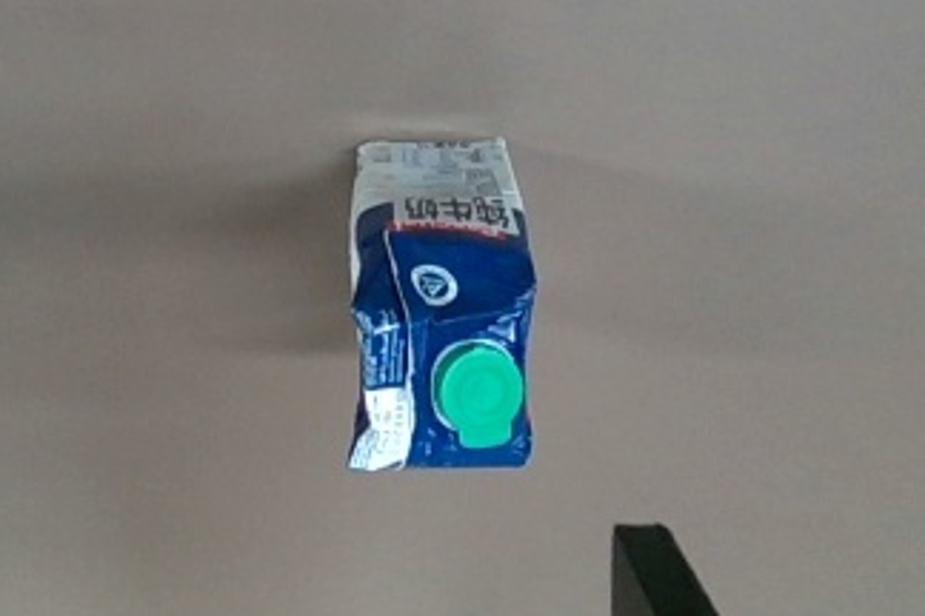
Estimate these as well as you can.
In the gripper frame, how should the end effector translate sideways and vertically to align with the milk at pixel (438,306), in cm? 4.0 right, then 2.4 down
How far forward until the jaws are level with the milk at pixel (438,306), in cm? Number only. 22.6
